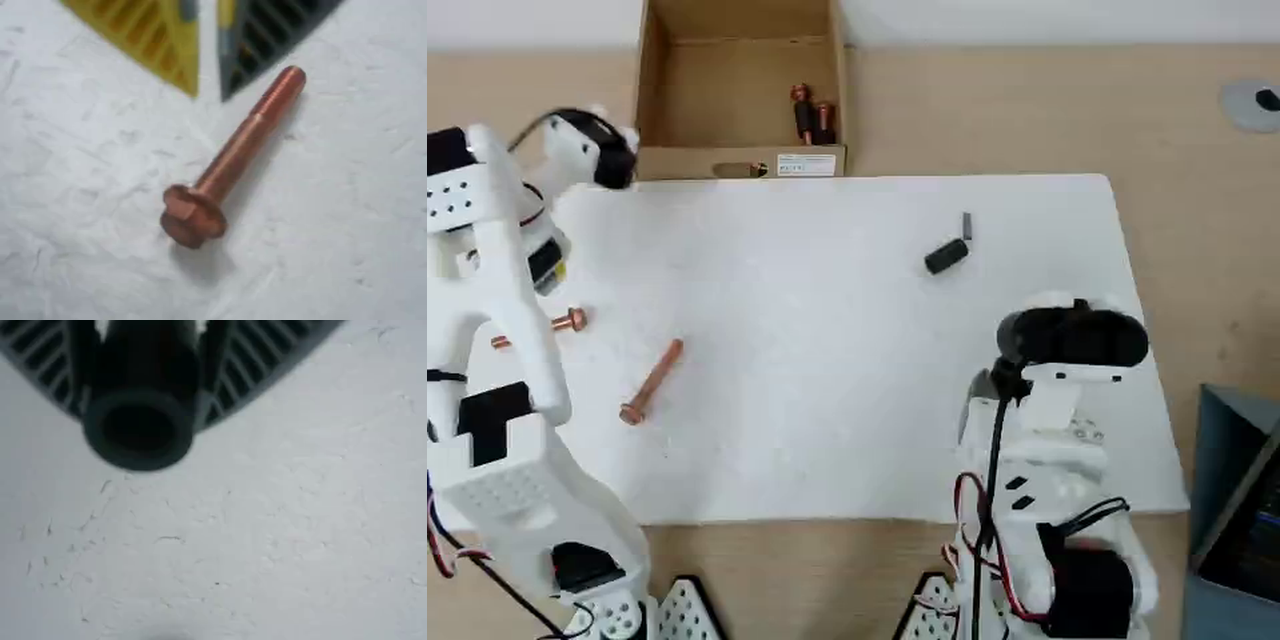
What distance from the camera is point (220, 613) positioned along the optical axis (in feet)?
0.688

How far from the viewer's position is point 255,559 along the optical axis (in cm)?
21.7

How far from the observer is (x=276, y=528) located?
0.724ft
